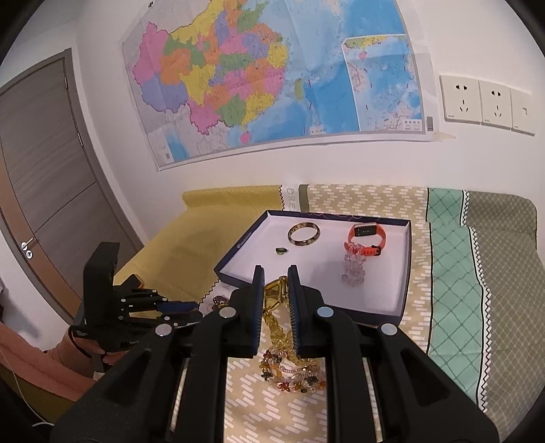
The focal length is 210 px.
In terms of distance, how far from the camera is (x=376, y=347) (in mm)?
60

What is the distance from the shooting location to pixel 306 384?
177 millimetres

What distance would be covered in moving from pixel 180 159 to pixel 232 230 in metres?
0.379

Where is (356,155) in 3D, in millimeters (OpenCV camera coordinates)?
(169, -130, 394)

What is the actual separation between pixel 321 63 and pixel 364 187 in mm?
267

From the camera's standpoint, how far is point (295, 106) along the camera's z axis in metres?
0.391

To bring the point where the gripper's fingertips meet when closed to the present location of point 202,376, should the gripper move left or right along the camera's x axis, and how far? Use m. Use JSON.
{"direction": "left", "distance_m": 0.022}

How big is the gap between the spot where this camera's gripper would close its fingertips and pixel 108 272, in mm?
176

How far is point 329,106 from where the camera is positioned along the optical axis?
1.178 ft

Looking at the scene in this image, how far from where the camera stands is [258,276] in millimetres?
108

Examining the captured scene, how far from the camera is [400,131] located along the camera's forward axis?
1.045ft

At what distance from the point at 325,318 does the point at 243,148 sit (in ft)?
1.667

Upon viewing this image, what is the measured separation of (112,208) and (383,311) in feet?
5.342

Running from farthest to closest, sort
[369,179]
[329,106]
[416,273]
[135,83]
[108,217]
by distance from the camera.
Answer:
[108,217] > [135,83] > [369,179] > [329,106] > [416,273]

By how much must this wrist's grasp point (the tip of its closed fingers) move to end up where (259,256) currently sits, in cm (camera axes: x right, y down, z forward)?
(-2.9, 3.3, 25.6)

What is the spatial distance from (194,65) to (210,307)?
1.883 ft

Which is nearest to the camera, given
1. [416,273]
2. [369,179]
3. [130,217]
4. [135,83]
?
[416,273]

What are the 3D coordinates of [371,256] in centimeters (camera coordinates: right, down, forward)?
(15.5, 5.9, 30.5)

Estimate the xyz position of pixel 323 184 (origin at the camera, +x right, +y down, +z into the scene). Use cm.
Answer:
(11.3, -8.0, 46.9)

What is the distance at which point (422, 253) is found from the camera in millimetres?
270

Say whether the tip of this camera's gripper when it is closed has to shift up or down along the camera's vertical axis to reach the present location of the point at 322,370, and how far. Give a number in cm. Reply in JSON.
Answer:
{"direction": "down", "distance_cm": 13.4}

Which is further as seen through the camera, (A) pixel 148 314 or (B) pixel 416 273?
(A) pixel 148 314

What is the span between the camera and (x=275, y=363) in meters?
0.208

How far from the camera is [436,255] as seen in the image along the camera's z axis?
0.252 m

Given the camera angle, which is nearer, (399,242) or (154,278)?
(399,242)

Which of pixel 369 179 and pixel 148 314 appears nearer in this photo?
pixel 148 314

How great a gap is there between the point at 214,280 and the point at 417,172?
1.463ft
